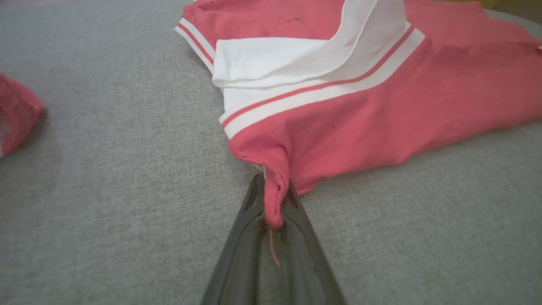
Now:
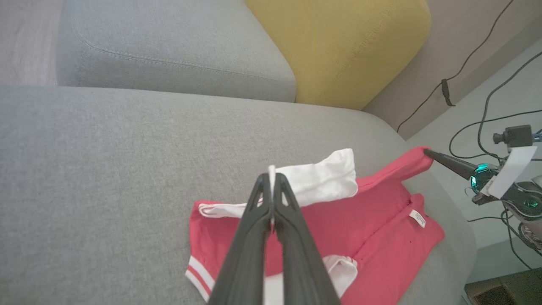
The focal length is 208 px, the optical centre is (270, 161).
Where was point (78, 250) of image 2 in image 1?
[129, 58]
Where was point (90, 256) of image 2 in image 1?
[139, 61]
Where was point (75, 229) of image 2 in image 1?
[130, 46]
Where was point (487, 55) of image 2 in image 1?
out of view
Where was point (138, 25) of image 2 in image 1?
out of view
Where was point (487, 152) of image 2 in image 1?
out of view
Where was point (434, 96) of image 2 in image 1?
out of view
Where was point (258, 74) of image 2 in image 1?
out of view
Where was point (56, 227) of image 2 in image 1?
[115, 45]
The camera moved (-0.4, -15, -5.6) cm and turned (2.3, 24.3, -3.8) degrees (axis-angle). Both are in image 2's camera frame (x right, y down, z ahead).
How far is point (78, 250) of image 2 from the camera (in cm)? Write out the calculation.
Match in image 1: (129, 58)
Lens distortion: too large to triangulate
Depth by eye ≈ 15.3 cm
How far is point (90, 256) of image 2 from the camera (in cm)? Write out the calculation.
Match in image 1: (139, 61)
Lens distortion: too large to triangulate
Depth by eye ≈ 15.4 cm
